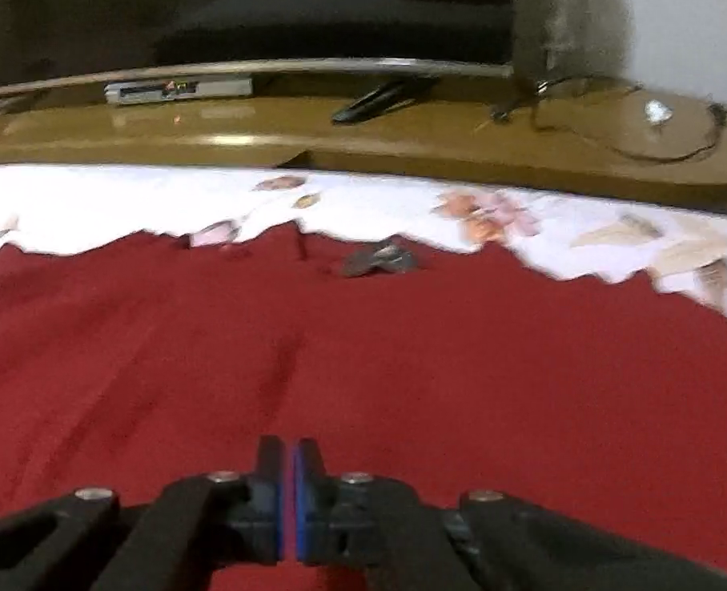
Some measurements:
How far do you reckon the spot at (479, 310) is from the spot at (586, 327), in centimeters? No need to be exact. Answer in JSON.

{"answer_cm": 5}

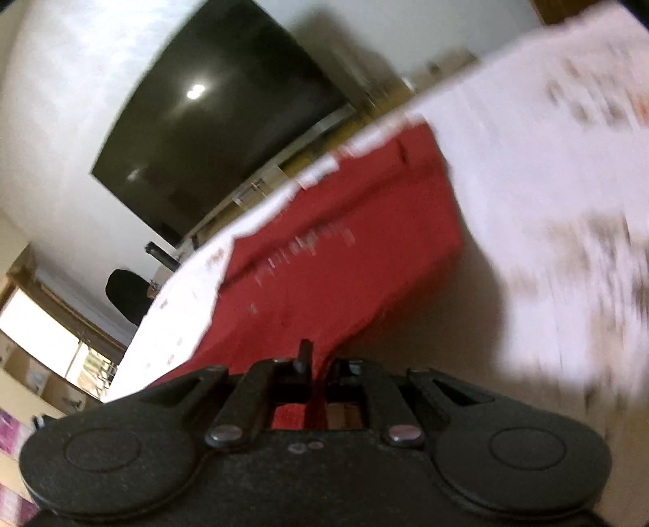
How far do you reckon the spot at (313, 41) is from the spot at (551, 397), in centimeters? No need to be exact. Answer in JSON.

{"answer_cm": 135}

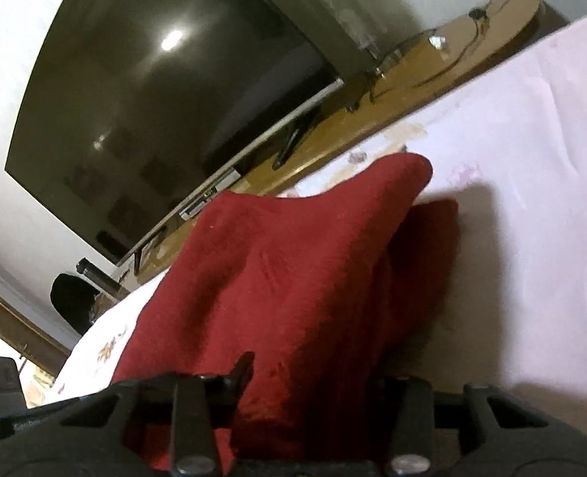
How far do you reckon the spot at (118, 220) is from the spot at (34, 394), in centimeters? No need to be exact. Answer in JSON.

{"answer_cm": 258}

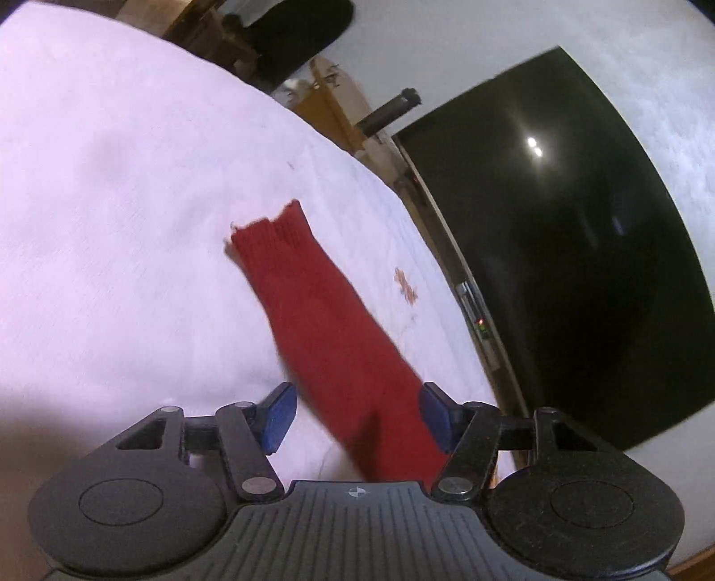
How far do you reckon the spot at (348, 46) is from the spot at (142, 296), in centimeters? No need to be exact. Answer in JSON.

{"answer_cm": 177}

